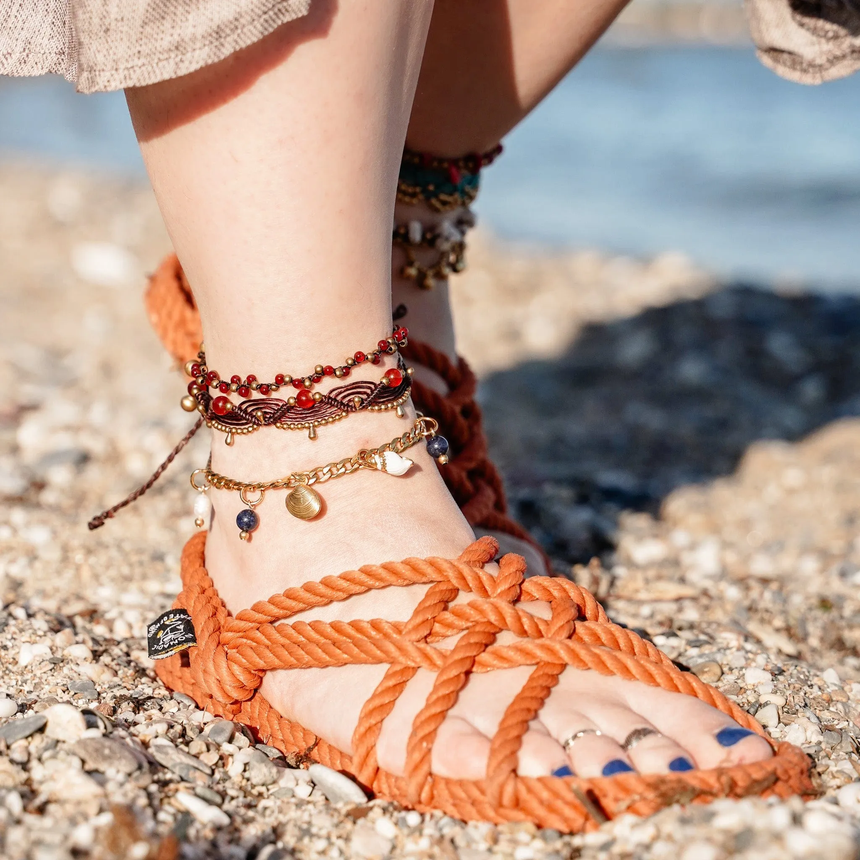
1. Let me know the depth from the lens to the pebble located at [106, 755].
The z-distance from the camera to the pebble located at [106, 755] is 46.4cm.
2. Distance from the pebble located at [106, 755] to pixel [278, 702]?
The distance separating pixel [278, 702] and the pebble located at [106, 755] is roughly 7.3cm.
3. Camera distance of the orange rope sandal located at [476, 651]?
Measured from the camera, the orange rope sandal located at [476, 651] is 49.5cm away.
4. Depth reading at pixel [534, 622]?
The estimated depth of pixel [534, 622] from the camera is 50.4cm.
